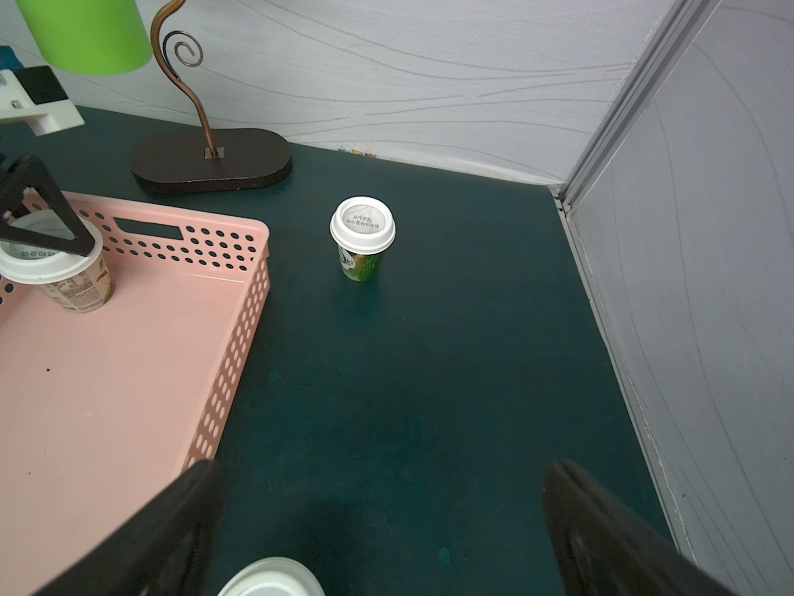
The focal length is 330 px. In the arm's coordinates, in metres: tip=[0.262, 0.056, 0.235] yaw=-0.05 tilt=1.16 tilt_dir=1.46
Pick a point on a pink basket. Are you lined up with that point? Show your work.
Pink basket: at (54, 412)
Going straight down, the gripper lands at: (340, 548)
Error right in the picture ≈ -0.257 m
Error up in the picture ≈ 0.086 m
Picture right, in the arm's axes = (cos(yaw), sin(yaw)) = (cos(-0.05), sin(-0.05)) = (0.999, -0.050)
Picture up, in the arm's axes = (-sin(yaw), cos(yaw)) = (0.050, 0.999)
Move = error right * picture right + error up * picture up = -0.257 * (0.999, -0.050) + 0.086 * (0.050, 0.999) = (-0.252, 0.099) m
Target = tip + move = (0.262, 0.056) + (-0.252, 0.099) = (0.010, 0.155) m
Distance to move = sqrt((-0.252)^2 + 0.099^2) = 0.271 m
Lined up (within 0.02 m)? 0.271 >= 0.02, so no
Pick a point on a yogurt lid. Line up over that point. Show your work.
Yogurt lid: at (34, 265)
Going straight down, the gripper lands at: (340, 548)
Error right in the picture ≈ -0.274 m
Error up in the picture ≈ 0.171 m
Picture right, in the arm's axes = (cos(yaw), sin(yaw)) = (cos(-0.05), sin(-0.05)) = (0.999, -0.050)
Picture up, in the arm's axes = (-sin(yaw), cos(yaw)) = (0.050, 0.999)
Move = error right * picture right + error up * picture up = -0.274 * (0.999, -0.050) + 0.171 * (0.050, 0.999) = (-0.265, 0.185) m
Target = tip + move = (0.262, 0.056) + (-0.265, 0.185) = (-0.003, 0.241) m
Distance to move = sqrt((-0.265)^2 + 0.185^2) = 0.323 m
Lined up before the move (within 0.02 m)? 0.323 >= 0.02, so no
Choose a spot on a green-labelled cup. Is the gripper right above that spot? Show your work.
Green-labelled cup: at (362, 222)
Going straight down, the gripper lands at: (340, 548)
Error right in the picture ≈ 0.000 m
Error up in the picture ≈ 0.275 m
Picture right, in the arm's axes = (cos(yaw), sin(yaw)) = (cos(-0.05), sin(-0.05)) = (0.999, -0.050)
Picture up, in the arm's axes = (-sin(yaw), cos(yaw)) = (0.050, 0.999)
Move = error right * picture right + error up * picture up = 0.000 * (0.999, -0.050) + 0.275 * (0.050, 0.999) = (0.014, 0.275) m
Target = tip + move = (0.262, 0.056) + (0.014, 0.275) = (0.276, 0.331) m
Distance to move = sqrt(0.014^2 + 0.275^2) = 0.275 m
Lined up (within 0.02 m)? 0.275 >= 0.02, so no
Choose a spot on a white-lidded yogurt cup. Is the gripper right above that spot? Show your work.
White-lidded yogurt cup: at (74, 278)
Going straight down, the gripper lands at: (340, 548)
Error right in the picture ≈ -0.258 m
Error up in the picture ≈ 0.177 m
Picture right, in the arm's axes = (cos(yaw), sin(yaw)) = (cos(-0.05), sin(-0.05)) = (0.999, -0.050)
Picture up, in the arm's axes = (-sin(yaw), cos(yaw)) = (0.050, 0.999)
Move = error right * picture right + error up * picture up = -0.258 * (0.999, -0.050) + 0.177 * (0.050, 0.999) = (-0.249, 0.190) m
Target = tip + move = (0.262, 0.056) + (-0.249, 0.190) = (0.013, 0.246) m
Distance to move = sqrt((-0.249)^2 + 0.190^2) = 0.313 m
Lined up (within 0.02 m)? 0.313 >= 0.02, so no
